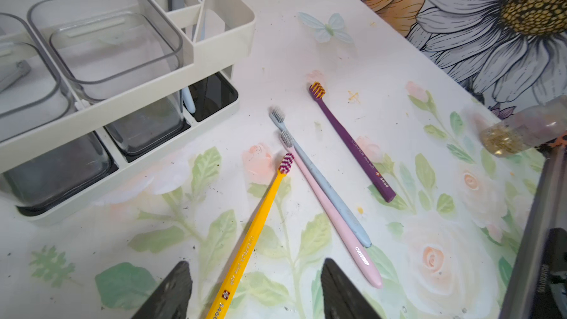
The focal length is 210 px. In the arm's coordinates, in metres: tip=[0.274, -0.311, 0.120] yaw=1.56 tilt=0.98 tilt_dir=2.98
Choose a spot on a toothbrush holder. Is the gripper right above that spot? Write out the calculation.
Toothbrush holder: at (223, 49)
Where the gripper would land: (231, 274)
Gap right in the picture ≈ -0.026 m
Gap up in the picture ≈ 0.152 m
Picture right, in the arm's axes = (cos(yaw), sin(yaw)) = (cos(1.56), sin(1.56)) = (0.011, 1.000)
Picture up, in the arm's axes = (-sin(yaw), cos(yaw)) = (-1.000, 0.011)
Move = gap right · picture right + gap up · picture up = -0.026 · (0.011, 1.000) + 0.152 · (-1.000, 0.011) = (-0.152, -0.024) m
New position = tip + move = (0.274, -0.311) + (-0.152, -0.024) = (0.122, -0.335) m
Distance to move = √((-0.152)² + (-0.024)²) = 0.154 m
Lined up (within 0.02 m)? 0.154 ≥ 0.02, so no
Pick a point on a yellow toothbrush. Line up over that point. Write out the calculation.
Yellow toothbrush: at (246, 249)
Where the gripper would land: (231, 274)
Gap right in the picture ≈ 0.013 m
Gap up in the picture ≈ 0.019 m
Picture right, in the arm's axes = (cos(yaw), sin(yaw)) = (cos(1.56), sin(1.56)) = (0.011, 1.000)
Picture up, in the arm's axes = (-sin(yaw), cos(yaw)) = (-1.000, 0.011)
Move = gap right · picture right + gap up · picture up = 0.013 · (0.011, 1.000) + 0.019 · (-1.000, 0.011) = (-0.019, 0.013) m
New position = tip + move = (0.274, -0.311) + (-0.019, 0.013) = (0.255, -0.298) m
Distance to move = √((-0.019)² + 0.013²) = 0.023 m
Lined up before the move (within 0.02 m)? 0.023 ≥ 0.02, so no
